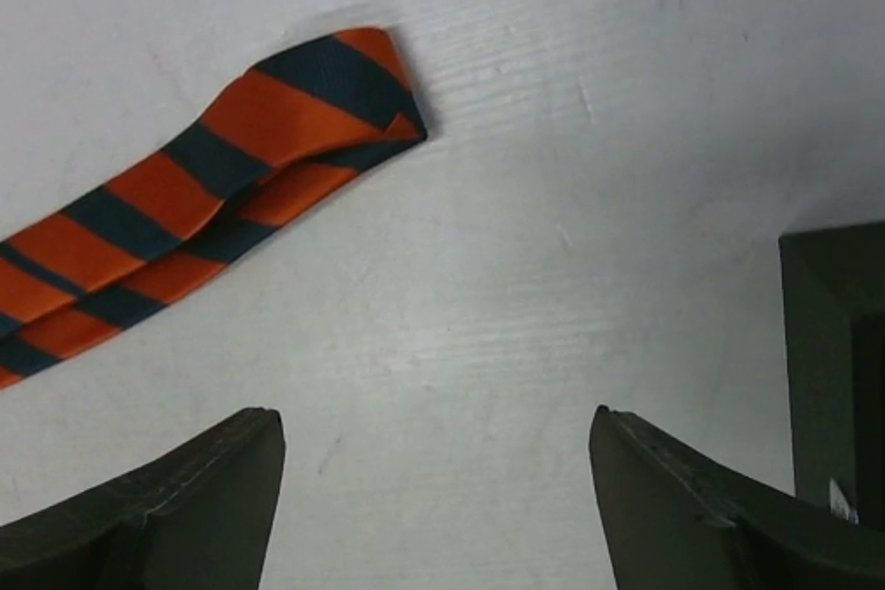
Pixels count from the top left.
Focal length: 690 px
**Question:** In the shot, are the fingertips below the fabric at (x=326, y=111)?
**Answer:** Yes.

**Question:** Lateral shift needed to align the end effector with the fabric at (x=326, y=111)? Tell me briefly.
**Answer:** 32 millimeters to the left, roughly.

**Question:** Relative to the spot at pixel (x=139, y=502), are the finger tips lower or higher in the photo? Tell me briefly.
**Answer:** The finger tips are higher in the photo.

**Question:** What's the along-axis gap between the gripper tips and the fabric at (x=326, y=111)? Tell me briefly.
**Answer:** About 108 millimeters along the axis.

